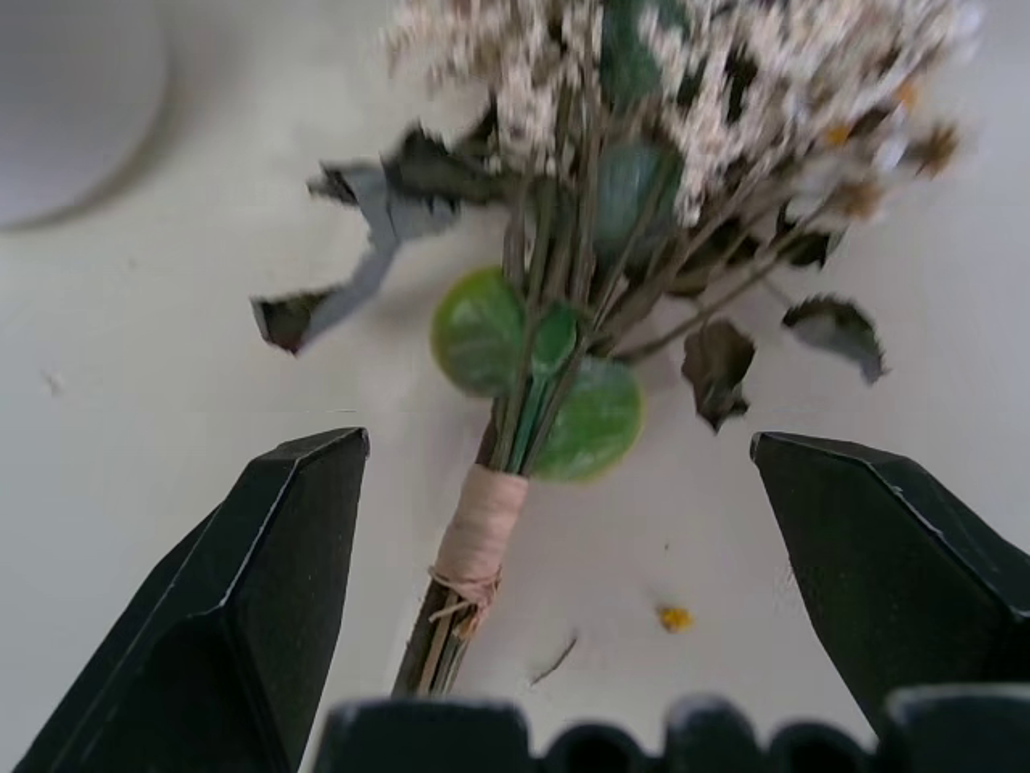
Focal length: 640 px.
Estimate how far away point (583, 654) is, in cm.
14.8
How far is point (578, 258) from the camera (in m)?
0.128
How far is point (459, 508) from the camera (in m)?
0.138
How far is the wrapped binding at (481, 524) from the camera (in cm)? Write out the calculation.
Actual size ≈ 3.0 cm
Opposite edges: (454, 612), (498, 472)
Size in the image = √((498 - 454)² + (612 - 472)²) = 147 px
Distance = focal length × actual size / size in the image = 640 × 3.0 / 147 = 13.1 cm
